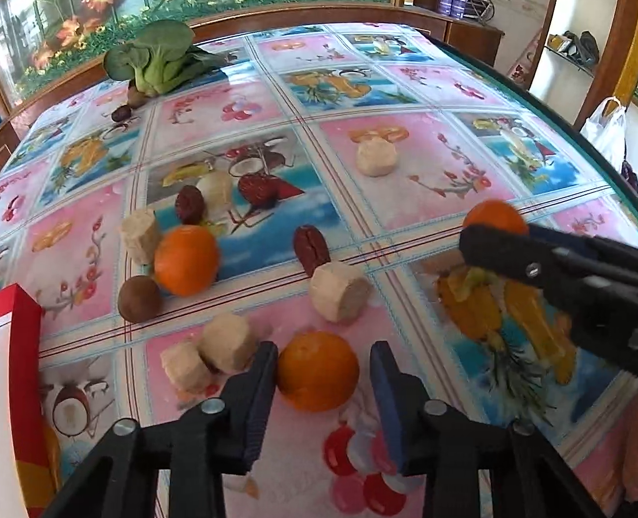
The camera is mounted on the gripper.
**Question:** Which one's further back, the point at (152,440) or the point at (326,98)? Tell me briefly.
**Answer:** The point at (326,98), by depth.

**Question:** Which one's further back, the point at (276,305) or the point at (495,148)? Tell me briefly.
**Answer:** The point at (495,148), by depth.

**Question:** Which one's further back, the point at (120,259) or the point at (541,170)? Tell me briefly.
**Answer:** The point at (541,170), by depth.

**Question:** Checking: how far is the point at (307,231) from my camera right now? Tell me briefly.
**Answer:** About 14.5 centimetres from the camera.

